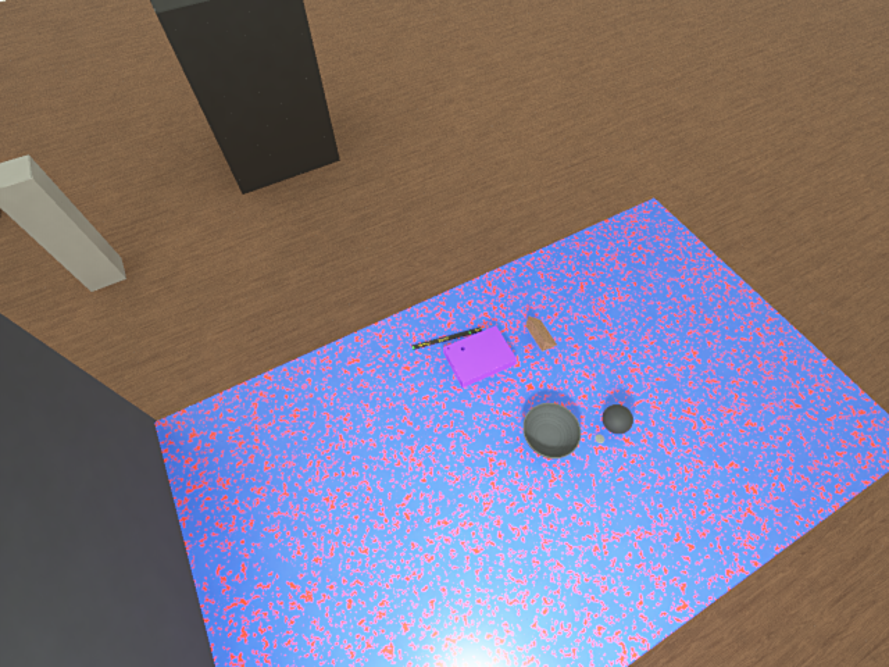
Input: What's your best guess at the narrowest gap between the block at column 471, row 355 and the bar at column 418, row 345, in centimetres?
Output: 1.4 centimetres
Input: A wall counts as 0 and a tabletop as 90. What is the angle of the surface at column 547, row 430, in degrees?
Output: 89 degrees
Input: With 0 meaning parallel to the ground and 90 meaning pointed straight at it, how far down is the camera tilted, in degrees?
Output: 59 degrees
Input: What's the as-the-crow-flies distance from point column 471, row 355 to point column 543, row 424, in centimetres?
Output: 23.4 centimetres
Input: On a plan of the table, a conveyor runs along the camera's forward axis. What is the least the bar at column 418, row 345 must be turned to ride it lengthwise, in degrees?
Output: 73 degrees
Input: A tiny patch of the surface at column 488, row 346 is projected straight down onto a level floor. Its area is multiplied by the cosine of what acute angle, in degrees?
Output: 0 degrees
